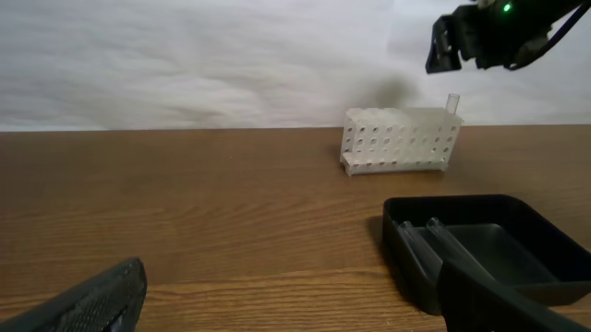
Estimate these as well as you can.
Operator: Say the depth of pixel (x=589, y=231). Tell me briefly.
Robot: Around 391 mm.
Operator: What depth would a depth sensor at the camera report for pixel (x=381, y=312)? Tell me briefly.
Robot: Approximately 277 mm.
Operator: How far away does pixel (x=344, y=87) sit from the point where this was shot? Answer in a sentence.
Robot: I'd estimate 614 mm.
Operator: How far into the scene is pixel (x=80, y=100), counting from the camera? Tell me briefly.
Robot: 561 mm or so.
